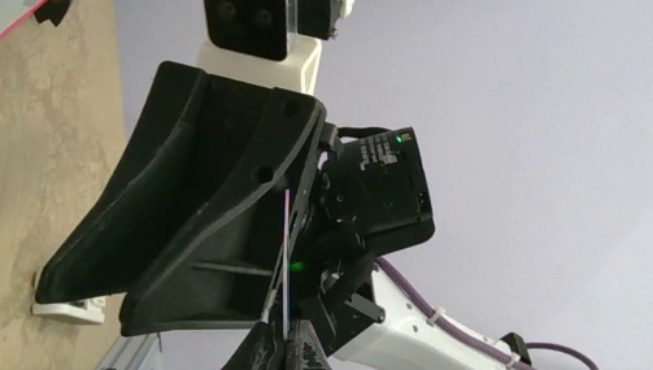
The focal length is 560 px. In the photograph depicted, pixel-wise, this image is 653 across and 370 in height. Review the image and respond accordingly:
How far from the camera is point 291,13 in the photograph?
0.26m

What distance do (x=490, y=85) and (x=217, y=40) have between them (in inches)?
22.55

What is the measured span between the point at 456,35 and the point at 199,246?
2.087ft

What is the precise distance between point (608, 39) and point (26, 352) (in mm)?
784

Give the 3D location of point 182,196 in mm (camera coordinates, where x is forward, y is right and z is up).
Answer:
(245, -64, -5)

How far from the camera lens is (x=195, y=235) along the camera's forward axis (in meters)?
0.19

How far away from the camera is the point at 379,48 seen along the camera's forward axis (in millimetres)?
746

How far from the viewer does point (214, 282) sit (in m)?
0.21

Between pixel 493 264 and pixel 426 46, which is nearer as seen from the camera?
pixel 426 46

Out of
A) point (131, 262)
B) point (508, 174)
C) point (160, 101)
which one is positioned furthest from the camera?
point (508, 174)

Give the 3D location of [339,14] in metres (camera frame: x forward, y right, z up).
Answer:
(0.272, 0.006, 0.079)

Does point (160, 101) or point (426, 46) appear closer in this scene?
point (160, 101)

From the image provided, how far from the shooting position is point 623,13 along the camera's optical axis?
2.531ft

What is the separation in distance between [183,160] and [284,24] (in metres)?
0.07

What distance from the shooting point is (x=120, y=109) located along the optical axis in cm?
70.3

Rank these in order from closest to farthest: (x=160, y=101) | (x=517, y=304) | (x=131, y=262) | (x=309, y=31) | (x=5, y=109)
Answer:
1. (x=131, y=262)
2. (x=160, y=101)
3. (x=309, y=31)
4. (x=5, y=109)
5. (x=517, y=304)

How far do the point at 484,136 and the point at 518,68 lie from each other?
0.10 meters

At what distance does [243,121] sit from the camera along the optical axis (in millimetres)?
249

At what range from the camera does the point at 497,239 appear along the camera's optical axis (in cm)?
82.7

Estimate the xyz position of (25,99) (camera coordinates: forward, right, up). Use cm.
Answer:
(46.2, -25.0, 7.0)

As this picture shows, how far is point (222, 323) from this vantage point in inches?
8.39

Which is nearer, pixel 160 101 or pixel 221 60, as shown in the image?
pixel 160 101
